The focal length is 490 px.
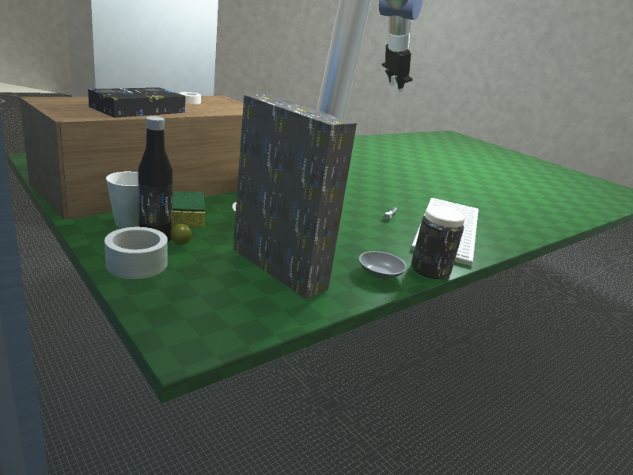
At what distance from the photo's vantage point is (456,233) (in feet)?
2.971

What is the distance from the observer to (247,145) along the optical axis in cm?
84.3

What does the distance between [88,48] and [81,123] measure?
119.3 centimetres

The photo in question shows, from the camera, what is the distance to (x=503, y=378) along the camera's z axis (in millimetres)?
1677

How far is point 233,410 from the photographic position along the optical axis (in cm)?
137.6

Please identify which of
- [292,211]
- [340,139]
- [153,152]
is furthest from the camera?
[153,152]

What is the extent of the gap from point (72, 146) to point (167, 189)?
207 mm

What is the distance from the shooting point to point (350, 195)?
1.320 meters

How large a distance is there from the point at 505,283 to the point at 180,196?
5.870 feet

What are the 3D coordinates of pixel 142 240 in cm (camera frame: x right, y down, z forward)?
(-30.9, 0.5, 86.7)

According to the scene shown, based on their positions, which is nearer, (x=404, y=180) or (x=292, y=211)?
(x=292, y=211)

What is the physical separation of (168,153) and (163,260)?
1.067 ft

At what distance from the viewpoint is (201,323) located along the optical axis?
71.7 cm

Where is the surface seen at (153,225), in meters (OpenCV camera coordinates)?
(-0.302, -0.023, 0.899)

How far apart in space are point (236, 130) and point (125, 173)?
29.5 cm

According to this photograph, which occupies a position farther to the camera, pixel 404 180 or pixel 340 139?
pixel 404 180

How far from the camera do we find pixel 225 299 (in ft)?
2.568

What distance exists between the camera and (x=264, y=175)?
0.826 meters

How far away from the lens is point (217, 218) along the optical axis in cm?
106.4

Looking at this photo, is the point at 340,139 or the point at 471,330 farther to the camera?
the point at 471,330

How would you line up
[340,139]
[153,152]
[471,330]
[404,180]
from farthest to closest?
[471,330], [404,180], [153,152], [340,139]

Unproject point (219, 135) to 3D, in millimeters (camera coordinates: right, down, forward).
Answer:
(-225, -236, 1132)

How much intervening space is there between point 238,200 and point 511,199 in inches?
37.78
